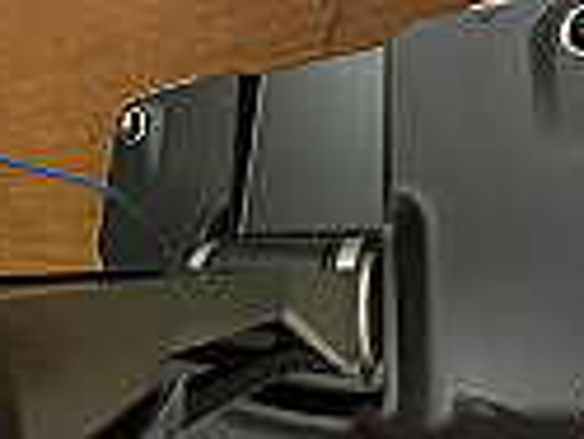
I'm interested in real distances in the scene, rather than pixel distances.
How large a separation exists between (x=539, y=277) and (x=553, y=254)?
0.024m

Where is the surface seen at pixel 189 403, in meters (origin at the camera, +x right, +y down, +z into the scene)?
(-0.052, 0.094, 0.211)

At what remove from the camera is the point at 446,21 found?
0.450 meters

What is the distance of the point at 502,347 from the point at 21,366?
376 millimetres

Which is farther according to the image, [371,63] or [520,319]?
[371,63]

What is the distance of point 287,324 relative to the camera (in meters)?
0.291

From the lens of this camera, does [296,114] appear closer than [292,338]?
No

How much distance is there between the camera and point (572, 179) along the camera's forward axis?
1.294ft

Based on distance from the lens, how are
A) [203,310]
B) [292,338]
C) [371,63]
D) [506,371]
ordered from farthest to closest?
[371,63]
[506,371]
[292,338]
[203,310]

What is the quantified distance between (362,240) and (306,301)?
0.324 ft

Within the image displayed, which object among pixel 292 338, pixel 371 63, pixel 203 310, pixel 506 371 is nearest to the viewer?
pixel 203 310

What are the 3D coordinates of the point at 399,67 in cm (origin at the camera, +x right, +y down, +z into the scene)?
(11.2, -16.1, 45.9)

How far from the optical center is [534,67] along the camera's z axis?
0.414 meters

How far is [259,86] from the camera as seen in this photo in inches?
21.93

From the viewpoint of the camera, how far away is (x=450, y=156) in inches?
16.67

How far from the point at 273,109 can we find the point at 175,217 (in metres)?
0.190

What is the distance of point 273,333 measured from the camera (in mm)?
307

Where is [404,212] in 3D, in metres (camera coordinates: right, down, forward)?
(0.107, -0.007, 0.422)

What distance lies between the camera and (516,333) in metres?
0.382

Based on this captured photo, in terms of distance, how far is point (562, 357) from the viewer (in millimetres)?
372

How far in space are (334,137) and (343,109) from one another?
0.037 m

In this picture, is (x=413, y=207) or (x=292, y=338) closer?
(x=292, y=338)

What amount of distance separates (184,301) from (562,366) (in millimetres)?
338
